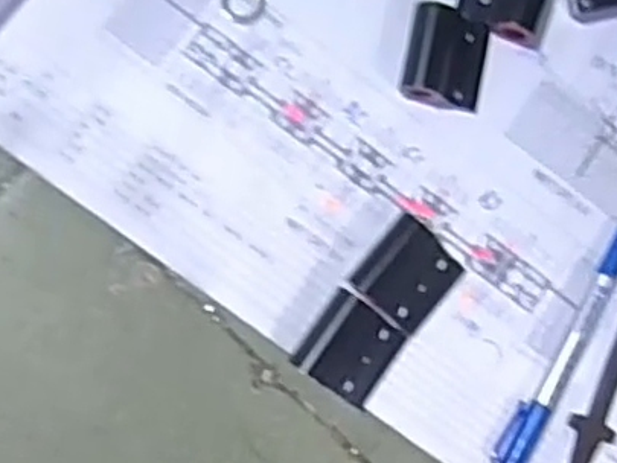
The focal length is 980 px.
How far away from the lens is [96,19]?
425 millimetres

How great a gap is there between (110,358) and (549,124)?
22.3cm

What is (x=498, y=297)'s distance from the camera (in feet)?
1.439

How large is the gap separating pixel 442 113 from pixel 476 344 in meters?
0.106

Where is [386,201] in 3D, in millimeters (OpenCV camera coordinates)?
(35, -13, 437)

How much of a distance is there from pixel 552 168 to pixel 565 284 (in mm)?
54

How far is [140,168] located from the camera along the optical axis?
1.399ft

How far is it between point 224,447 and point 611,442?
0.579 feet

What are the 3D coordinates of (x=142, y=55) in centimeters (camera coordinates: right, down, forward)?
(-7.1, -7.6, 42.9)

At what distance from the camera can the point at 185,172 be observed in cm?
42.8

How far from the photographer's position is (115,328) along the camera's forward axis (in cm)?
42.9

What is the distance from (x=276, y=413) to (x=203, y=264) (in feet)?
0.242

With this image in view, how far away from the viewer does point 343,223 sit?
435 mm

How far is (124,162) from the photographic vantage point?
0.426 m

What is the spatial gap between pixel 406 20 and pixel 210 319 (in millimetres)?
160

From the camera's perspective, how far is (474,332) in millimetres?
437

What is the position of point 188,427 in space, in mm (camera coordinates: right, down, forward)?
(-53, 86, 432)

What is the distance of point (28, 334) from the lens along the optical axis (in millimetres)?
426
